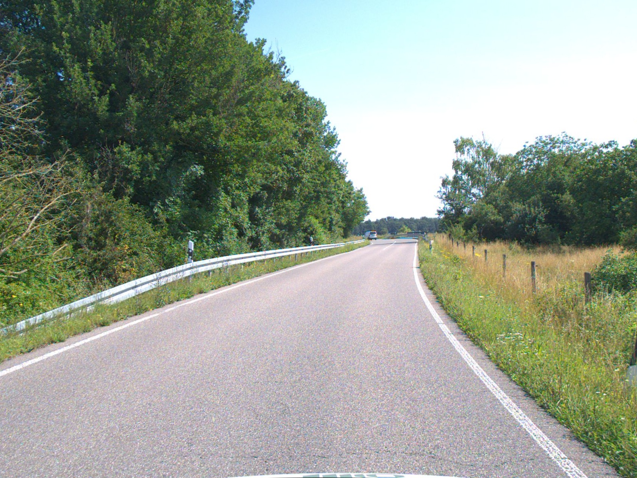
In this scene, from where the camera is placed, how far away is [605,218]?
51.9 metres

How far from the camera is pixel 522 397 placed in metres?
6.21

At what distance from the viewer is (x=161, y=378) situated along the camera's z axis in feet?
22.2

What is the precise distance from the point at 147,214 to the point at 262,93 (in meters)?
7.20

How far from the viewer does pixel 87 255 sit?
17.5 m

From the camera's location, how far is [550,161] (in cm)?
7543

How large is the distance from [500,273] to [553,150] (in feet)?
204

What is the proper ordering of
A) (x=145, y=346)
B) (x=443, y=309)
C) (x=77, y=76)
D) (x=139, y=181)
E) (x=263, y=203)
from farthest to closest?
(x=263, y=203)
(x=139, y=181)
(x=77, y=76)
(x=443, y=309)
(x=145, y=346)

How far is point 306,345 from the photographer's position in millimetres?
8834

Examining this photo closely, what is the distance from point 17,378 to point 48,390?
87 cm

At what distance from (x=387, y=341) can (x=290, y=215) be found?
116 ft

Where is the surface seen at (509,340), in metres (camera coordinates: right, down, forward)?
(2.52, 1.28, 8.53)

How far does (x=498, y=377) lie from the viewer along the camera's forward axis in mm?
7130

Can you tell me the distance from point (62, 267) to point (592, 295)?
40.6 feet

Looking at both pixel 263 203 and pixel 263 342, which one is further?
pixel 263 203

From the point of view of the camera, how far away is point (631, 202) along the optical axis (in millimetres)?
26382

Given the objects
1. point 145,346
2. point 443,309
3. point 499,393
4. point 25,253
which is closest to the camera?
point 499,393

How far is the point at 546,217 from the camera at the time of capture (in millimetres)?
68454

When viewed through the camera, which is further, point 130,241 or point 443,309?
point 130,241

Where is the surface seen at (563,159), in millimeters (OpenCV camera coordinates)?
(28684, -8914, 75181)

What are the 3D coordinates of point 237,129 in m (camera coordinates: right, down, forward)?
(-3.00, -3.86, 23.73)

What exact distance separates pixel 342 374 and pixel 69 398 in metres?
2.77

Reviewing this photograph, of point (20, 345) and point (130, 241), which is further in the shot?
point (130, 241)
